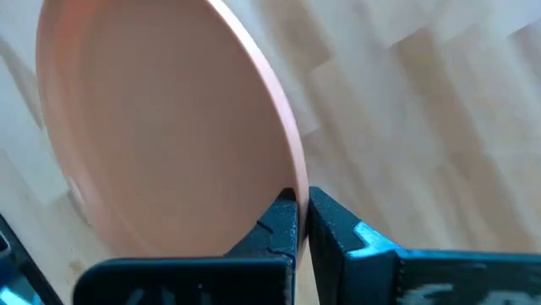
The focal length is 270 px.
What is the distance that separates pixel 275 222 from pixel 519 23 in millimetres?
293

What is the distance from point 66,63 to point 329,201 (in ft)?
0.56

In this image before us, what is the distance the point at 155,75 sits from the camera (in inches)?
5.32

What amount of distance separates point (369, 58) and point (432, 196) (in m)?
0.14

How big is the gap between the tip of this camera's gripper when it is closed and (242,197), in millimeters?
34

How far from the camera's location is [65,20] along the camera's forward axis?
14.6cm

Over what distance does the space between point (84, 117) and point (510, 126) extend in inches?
13.45

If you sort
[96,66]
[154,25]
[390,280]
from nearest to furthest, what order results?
[390,280], [154,25], [96,66]

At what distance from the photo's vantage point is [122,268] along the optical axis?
0.03m

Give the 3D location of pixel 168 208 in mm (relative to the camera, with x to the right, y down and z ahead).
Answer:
(-62, 32, 157)

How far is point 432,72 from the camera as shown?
24.6cm

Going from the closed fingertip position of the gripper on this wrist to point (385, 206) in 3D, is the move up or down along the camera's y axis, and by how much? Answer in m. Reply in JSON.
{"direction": "down", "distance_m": 0.033}

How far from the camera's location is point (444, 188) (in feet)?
0.85

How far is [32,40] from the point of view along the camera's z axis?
274 millimetres

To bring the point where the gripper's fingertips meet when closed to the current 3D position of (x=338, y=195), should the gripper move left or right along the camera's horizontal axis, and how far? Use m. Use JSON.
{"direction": "right", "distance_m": 0.051}

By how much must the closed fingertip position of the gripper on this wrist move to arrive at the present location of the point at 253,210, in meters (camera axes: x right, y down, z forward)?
(-0.021, 0.008, 0.019)

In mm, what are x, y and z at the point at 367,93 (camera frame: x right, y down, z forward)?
(85, -55, 253)

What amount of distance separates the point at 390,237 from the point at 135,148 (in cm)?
24.3

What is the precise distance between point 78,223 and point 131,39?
257mm

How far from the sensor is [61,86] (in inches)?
6.45

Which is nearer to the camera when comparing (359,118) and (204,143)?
(204,143)

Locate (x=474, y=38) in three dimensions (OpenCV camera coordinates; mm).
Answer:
(175, -101, 238)

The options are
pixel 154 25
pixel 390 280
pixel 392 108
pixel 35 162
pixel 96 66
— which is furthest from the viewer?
pixel 35 162

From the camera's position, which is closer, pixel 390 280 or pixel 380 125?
pixel 390 280

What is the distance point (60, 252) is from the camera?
0.31m

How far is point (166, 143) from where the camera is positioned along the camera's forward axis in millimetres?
145

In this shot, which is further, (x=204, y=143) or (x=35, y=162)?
(x=35, y=162)
